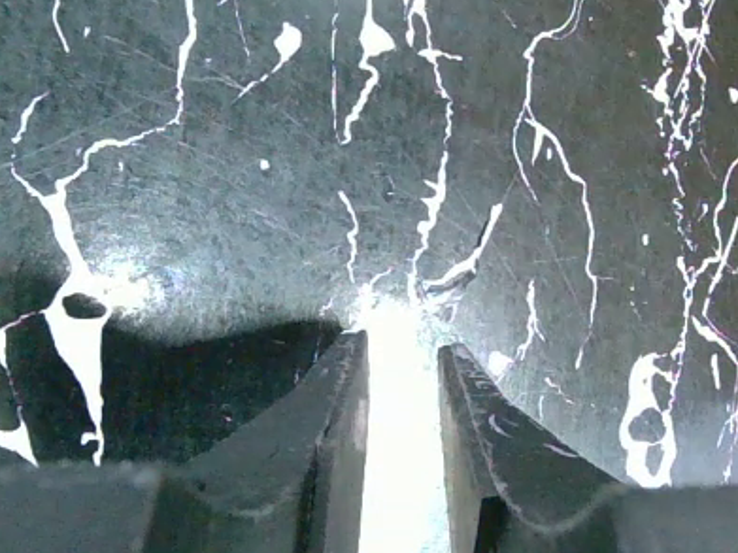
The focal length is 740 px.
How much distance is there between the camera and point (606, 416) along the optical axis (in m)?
0.20

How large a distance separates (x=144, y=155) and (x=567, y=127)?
0.358ft

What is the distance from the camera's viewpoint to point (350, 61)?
158 millimetres

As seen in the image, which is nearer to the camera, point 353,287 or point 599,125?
point 353,287

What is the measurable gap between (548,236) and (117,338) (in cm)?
10.8

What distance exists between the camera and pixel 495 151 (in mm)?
180

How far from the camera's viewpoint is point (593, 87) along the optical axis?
0.20m

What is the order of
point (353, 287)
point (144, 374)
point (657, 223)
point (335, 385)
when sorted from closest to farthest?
point (335, 385), point (144, 374), point (353, 287), point (657, 223)

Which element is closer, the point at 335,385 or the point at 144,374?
the point at 335,385

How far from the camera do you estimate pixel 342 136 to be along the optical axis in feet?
0.52

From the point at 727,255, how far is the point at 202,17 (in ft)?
0.58

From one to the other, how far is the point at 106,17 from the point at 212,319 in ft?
0.19

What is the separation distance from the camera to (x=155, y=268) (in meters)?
0.14

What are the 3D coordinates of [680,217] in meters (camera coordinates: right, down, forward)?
(0.094, -0.018, 0.216)

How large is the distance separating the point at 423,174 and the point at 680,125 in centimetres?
9.6

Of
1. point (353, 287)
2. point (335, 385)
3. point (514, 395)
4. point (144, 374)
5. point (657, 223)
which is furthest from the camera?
point (657, 223)

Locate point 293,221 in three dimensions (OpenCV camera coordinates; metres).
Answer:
(-0.015, -0.011, 0.154)

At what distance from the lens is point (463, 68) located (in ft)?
0.57

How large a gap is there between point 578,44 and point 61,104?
130 mm

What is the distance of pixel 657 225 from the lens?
21.1 centimetres

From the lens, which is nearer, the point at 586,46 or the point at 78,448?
the point at 78,448

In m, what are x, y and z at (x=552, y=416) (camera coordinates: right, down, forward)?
(0.048, 0.037, 0.192)

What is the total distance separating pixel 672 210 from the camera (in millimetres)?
214
